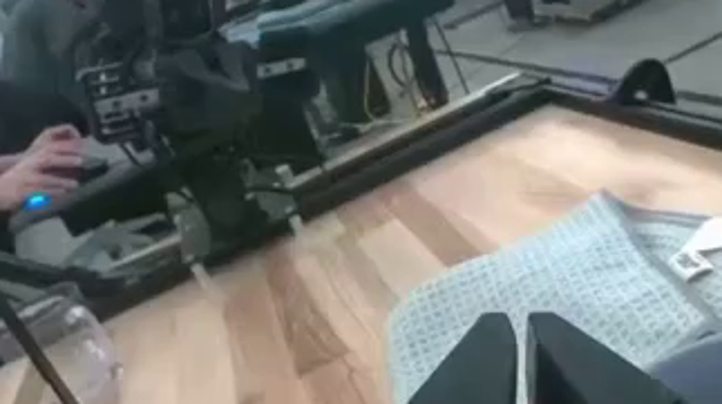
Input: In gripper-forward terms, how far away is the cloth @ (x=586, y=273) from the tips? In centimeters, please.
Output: About 29.7 centimetres.
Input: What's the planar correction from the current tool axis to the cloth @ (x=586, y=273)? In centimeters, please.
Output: Right by 7.2 centimetres, down by 12.9 centimetres.
